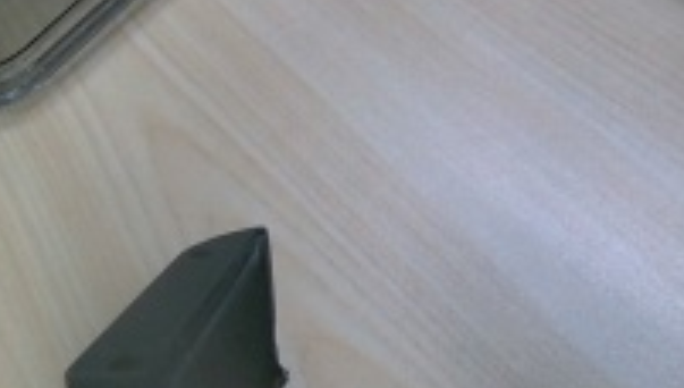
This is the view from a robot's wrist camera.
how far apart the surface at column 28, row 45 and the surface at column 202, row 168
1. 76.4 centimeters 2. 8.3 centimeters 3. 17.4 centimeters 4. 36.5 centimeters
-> 2.
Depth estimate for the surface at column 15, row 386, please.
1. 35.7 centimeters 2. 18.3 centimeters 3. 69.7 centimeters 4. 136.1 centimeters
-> 2.
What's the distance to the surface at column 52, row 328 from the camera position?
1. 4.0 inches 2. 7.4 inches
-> 2.
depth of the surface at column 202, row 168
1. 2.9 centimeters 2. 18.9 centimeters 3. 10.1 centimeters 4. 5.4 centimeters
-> 2.
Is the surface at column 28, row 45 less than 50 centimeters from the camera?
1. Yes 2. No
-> 1.
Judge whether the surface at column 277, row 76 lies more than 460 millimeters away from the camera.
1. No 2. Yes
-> 1.
